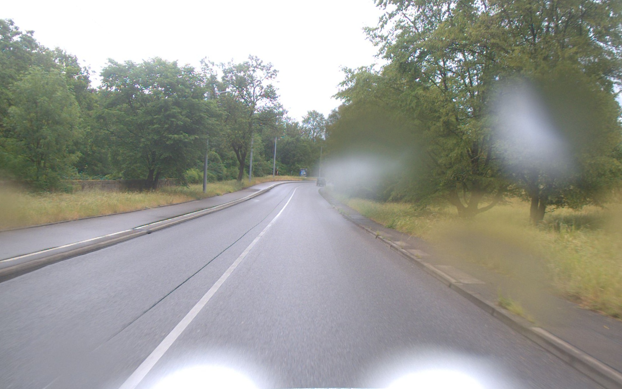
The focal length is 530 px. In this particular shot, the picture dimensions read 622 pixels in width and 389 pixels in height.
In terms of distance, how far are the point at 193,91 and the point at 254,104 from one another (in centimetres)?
2197

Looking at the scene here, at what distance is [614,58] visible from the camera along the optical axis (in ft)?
66.7

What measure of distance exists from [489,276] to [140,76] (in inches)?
1359

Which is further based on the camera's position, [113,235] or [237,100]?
[237,100]

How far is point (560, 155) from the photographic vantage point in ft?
67.0

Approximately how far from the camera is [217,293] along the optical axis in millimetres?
8008

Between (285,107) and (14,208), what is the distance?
53.9m

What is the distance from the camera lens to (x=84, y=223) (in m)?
18.0

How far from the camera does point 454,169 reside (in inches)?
861

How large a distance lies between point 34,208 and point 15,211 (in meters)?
2.74

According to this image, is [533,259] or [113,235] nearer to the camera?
[533,259]

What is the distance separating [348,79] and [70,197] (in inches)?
555

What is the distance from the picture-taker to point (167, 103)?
37226 millimetres

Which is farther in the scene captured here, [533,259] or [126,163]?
[126,163]

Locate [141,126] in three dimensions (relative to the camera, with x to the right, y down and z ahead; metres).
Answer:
(-12.19, -4.69, 38.37)

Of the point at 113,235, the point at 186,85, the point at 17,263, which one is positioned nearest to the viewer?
the point at 17,263

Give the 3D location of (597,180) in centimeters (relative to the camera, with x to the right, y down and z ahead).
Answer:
(1090, -50, 2016)

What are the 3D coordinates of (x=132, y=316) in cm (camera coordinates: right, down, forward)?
(-216, 141, 647)

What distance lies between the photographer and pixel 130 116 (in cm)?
3944

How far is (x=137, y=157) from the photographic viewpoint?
124 ft

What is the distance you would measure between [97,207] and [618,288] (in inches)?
775

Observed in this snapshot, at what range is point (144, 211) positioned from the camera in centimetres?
2527

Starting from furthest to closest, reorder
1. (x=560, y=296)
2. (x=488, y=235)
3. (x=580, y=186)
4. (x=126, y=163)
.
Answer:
(x=126, y=163), (x=580, y=186), (x=488, y=235), (x=560, y=296)
